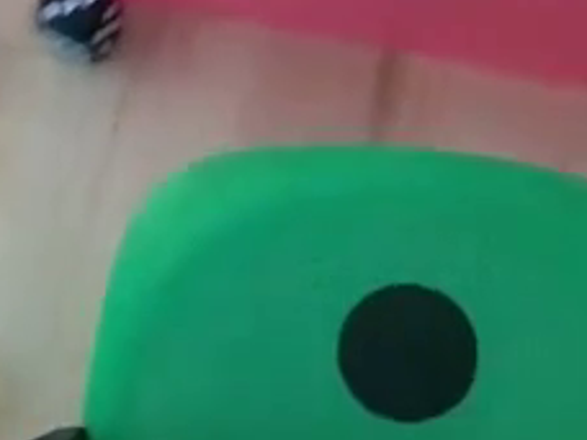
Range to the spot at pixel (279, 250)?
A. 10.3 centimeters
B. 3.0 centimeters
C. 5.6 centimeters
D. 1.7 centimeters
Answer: A
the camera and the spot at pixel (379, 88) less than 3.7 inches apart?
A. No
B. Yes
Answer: A
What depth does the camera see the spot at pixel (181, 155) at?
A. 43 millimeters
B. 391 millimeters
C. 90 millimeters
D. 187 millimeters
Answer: D
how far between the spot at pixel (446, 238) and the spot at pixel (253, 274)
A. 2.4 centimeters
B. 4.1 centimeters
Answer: A
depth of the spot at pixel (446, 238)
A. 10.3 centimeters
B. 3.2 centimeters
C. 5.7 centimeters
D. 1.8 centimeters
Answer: A
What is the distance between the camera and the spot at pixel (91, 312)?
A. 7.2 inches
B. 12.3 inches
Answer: A
